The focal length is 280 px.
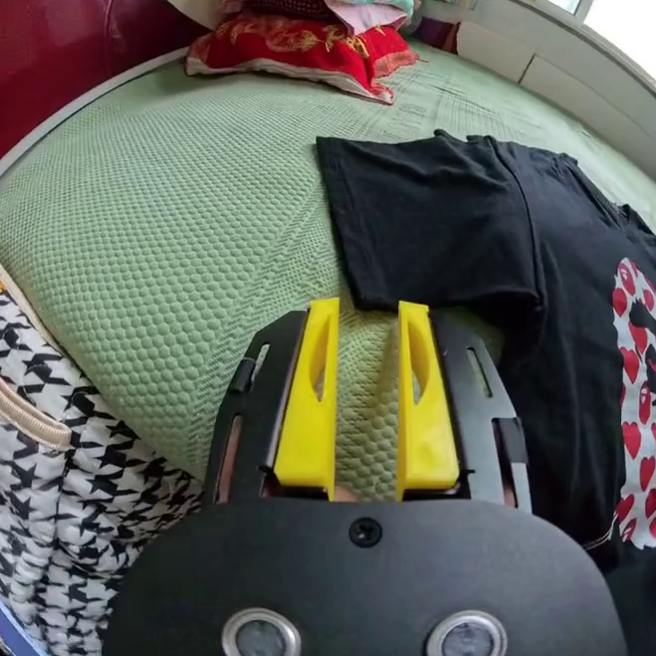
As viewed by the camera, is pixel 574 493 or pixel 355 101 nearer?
pixel 574 493

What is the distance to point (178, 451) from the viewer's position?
19.2cm

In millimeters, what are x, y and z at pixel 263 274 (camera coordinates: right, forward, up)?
(-53, 224, 43)

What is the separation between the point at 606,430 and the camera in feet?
0.61

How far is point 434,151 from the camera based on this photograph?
31.8 centimetres

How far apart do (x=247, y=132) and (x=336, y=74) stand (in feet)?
1.04

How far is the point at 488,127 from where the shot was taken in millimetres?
479

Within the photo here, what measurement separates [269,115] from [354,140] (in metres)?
0.16

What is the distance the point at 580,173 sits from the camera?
349 mm

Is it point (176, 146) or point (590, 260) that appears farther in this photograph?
point (176, 146)

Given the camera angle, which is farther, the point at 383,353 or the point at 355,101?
the point at 355,101

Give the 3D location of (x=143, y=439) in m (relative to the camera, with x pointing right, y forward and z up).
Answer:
(-0.155, 0.197, -0.091)

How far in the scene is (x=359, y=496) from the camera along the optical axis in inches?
6.99

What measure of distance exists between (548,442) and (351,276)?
23.3cm

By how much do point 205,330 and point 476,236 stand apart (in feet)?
0.88

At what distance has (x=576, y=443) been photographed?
17.9 cm

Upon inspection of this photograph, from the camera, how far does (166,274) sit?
8.35 inches

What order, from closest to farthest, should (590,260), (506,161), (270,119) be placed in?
(590,260) < (506,161) < (270,119)

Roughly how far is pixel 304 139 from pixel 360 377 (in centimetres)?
32.7

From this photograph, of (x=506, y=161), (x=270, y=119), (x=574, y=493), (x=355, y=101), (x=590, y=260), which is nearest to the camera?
(x=574, y=493)

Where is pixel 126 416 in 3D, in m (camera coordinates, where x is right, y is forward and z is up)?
(-0.163, 0.188, -0.070)

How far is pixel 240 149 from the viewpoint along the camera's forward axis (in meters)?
0.31

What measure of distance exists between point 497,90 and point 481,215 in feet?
3.68
